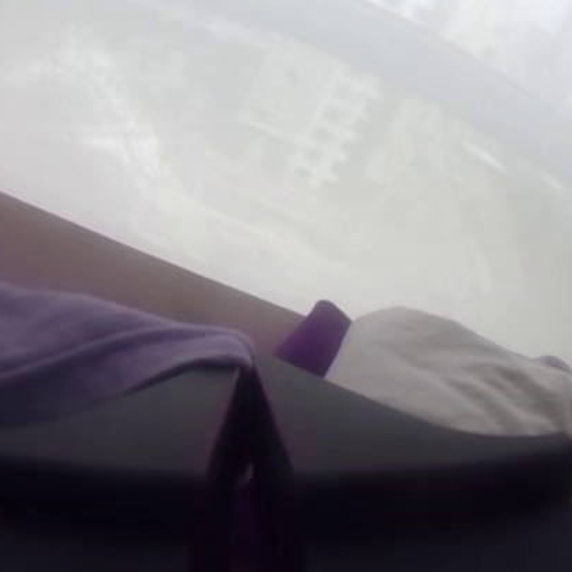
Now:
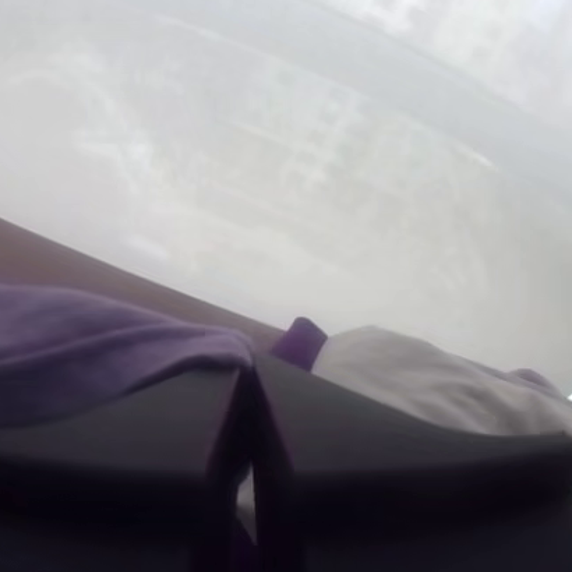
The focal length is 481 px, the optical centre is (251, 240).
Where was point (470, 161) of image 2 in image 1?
[482, 157]
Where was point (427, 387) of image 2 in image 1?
[461, 368]
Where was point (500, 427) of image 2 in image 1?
[533, 409]
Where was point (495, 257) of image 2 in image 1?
[505, 255]
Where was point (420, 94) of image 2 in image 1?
[433, 88]
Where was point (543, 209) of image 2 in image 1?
[553, 207]
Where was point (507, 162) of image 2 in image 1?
[518, 159]
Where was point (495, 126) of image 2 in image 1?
[507, 122]
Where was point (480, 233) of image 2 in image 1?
[490, 230]
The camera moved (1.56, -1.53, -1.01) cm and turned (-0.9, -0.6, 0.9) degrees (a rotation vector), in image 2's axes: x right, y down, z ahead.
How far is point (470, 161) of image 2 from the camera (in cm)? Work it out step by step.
Match in image 1: (482, 157)
Lens distortion: too large to triangulate
Depth by eye ≈ 48.1 cm
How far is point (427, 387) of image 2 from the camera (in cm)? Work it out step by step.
Match in image 1: (461, 368)
Lens distortion: too large to triangulate
Depth by eye ≈ 20.7 cm
